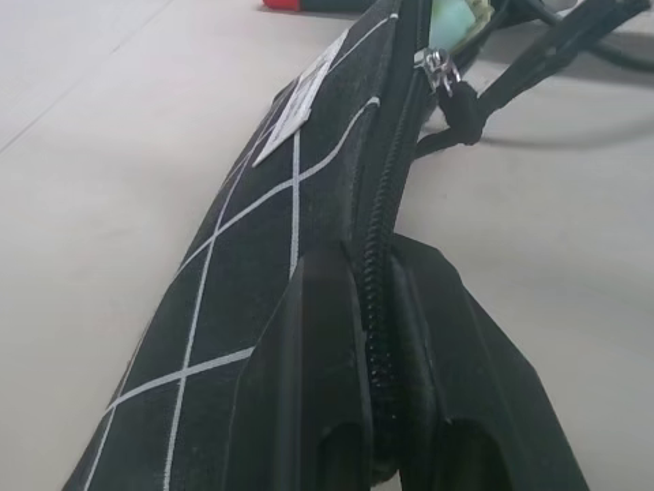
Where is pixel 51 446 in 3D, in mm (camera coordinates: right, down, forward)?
(-87, 63, 168)

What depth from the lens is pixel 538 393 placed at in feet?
0.21

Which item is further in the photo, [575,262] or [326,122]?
[575,262]

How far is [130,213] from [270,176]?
11.6cm

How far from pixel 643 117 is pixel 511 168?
7.3 cm

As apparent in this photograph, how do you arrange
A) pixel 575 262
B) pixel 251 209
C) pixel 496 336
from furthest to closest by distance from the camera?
pixel 575 262, pixel 251 209, pixel 496 336

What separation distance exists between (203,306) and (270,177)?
4.0cm

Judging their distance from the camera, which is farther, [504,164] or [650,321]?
[504,164]

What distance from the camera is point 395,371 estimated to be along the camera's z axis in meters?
0.07

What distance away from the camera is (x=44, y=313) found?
0.21 meters

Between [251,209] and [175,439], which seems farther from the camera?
[251,209]

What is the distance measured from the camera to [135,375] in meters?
0.15

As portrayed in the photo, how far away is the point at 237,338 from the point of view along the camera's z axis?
4.88 inches

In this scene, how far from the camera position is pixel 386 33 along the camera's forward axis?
13.8 cm

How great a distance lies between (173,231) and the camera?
0.23m

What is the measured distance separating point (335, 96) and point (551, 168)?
12.8cm

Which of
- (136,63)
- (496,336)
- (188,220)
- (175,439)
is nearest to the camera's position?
(496,336)

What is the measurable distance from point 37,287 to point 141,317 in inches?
2.13

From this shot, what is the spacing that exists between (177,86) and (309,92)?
0.630 ft

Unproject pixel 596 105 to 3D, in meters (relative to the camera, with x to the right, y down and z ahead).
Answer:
(0.129, -0.067, 0.256)

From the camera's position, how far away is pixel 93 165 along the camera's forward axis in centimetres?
27.7

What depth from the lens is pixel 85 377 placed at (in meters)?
0.18

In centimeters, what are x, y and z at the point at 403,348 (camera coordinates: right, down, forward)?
(1.0, 1.3, 6.8)
